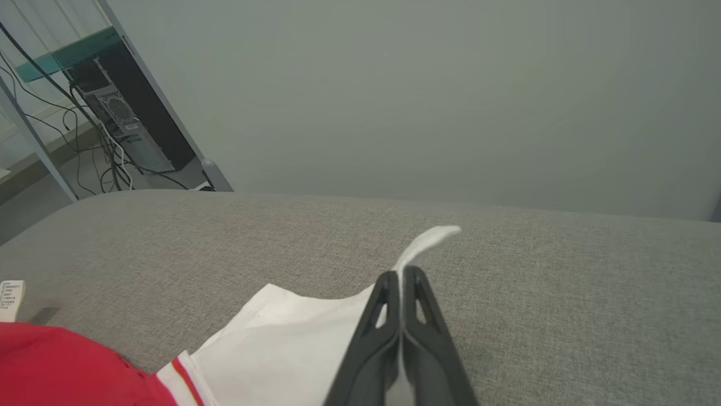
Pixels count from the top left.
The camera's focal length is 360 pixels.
Tell me the distance between the camera and the spot at pixel <304, 81>. A rough figure will do. Tell me briefly.
=> It's roughly 58 cm from the lens.
Would you say the spot at pixel <669, 34> is behind the spot at pixel <128, 317>, depth-wise, from the camera's view? Reply YES or NO.
=> YES
nearer the camera? the spot at pixel <498, 268> or the spot at pixel <390, 24>
Tell me briefly.
=> The spot at pixel <498, 268>, I think.
Checking: how far is the spot at pixel <111, 315> from my camera right now? A rough figure will do. Tell me briefly.
=> Close to 27 cm.
